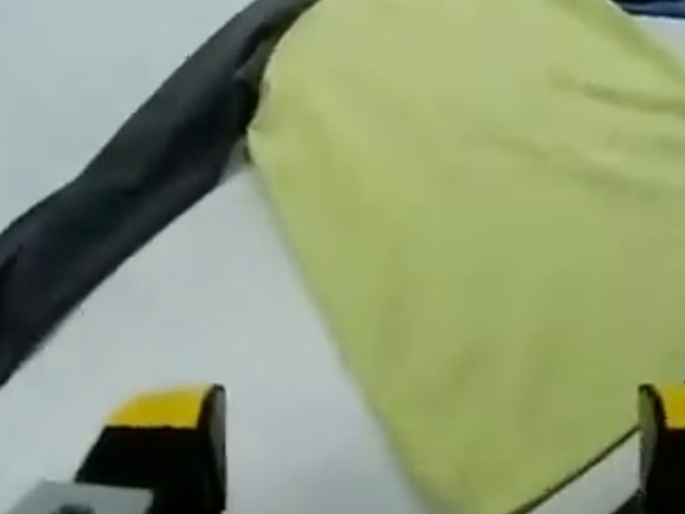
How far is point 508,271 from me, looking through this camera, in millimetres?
Around 207mm.

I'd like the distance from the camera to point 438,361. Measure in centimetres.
Around 18.6cm.

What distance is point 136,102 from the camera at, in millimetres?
Around 302mm.

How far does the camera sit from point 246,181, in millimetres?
Around 251mm.

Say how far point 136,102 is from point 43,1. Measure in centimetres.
Around 36.6cm.

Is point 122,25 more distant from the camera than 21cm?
Yes.

